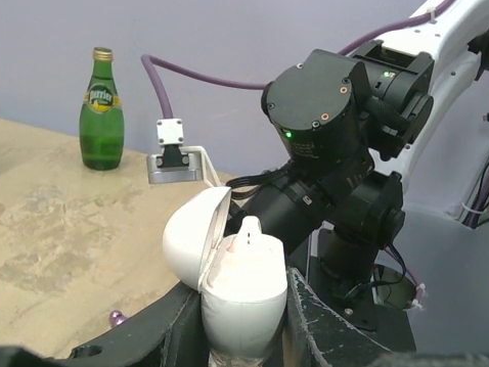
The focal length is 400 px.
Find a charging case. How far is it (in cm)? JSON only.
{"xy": [240, 284], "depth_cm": 10.8}
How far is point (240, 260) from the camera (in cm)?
11.8
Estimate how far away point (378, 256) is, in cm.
58.5
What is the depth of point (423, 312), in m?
0.494
